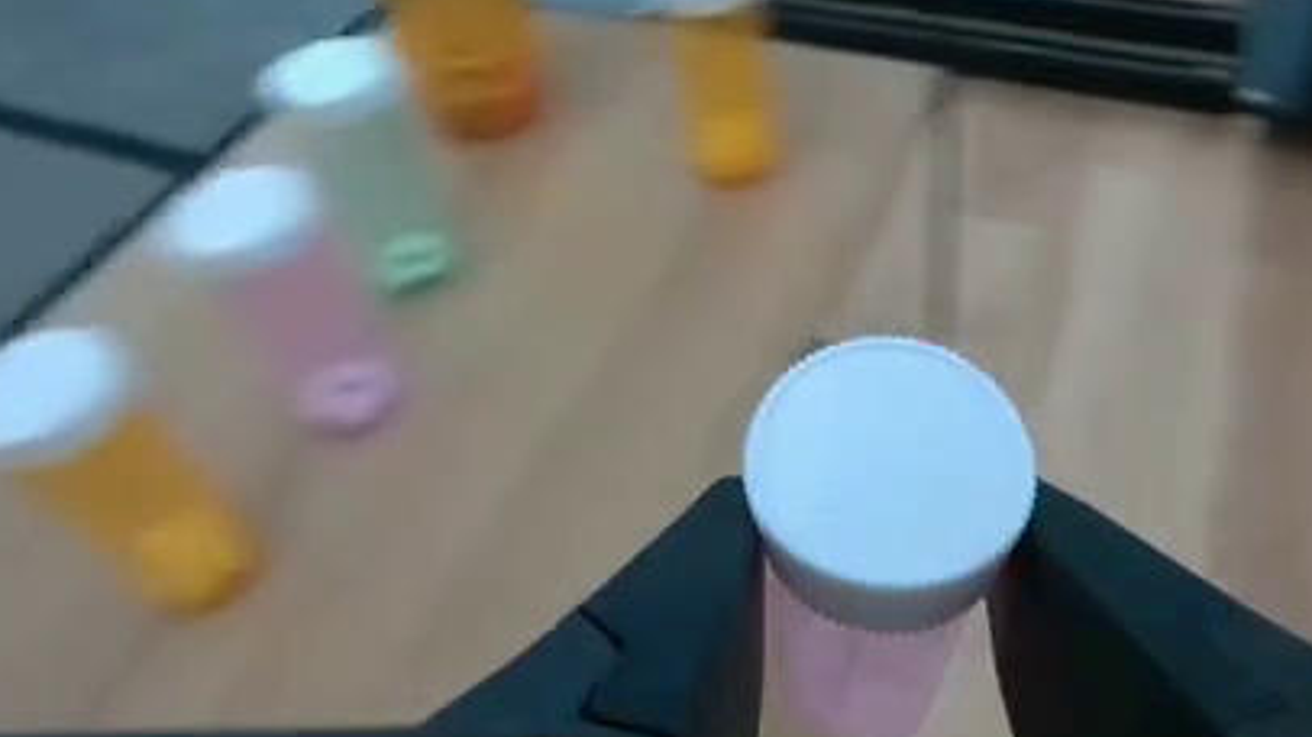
- Which has less clearance from the photo's bottom edge, the small teal-green bottle located at (334, 92) or the white cap located at (887, 460)?
- the white cap
- Suppose the small teal-green bottle located at (334, 92) gets towed away from the white cap located at (887, 460). Which side of the small teal-green bottle located at (334, 92) is at the back, left or right?
- right
- In pixel coordinates with the origin at the top-left and y increasing downward, which has the larger y value: the white cap located at (887, 460) or the small teal-green bottle located at (334, 92)?
- the white cap
- If the white cap located at (887, 460) were nudged slightly to the left in the image, would the gap between it and the small pink bottle located at (240, 224) in the photo shrink?
- yes
